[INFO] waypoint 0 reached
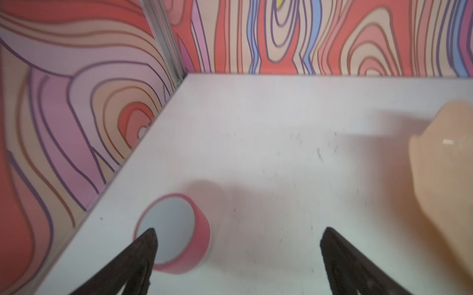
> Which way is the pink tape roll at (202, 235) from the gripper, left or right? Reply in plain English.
For the pink tape roll at (202, 235), it's left.
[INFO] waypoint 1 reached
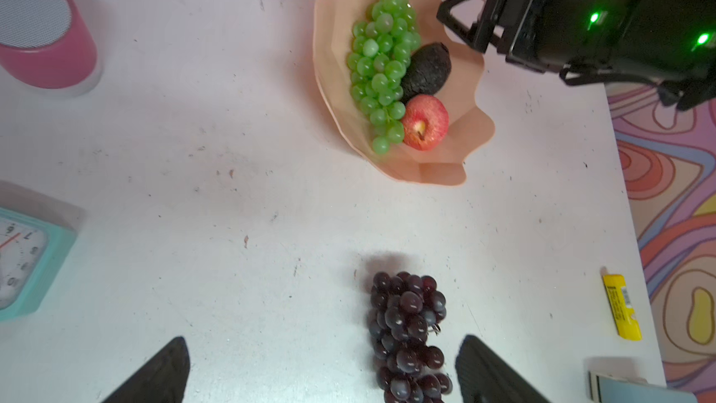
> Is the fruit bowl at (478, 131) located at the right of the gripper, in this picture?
yep
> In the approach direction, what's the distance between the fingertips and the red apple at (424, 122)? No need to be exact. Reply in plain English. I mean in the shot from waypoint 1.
It's 26 centimeters.
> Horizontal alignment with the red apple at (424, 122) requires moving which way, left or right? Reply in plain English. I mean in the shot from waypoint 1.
It's right for the red apple at (424, 122).
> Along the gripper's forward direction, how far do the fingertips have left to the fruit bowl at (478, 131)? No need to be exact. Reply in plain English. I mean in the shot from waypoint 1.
Roughly 29 centimeters.
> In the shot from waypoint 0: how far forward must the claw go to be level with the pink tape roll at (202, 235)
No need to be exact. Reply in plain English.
5 centimeters.
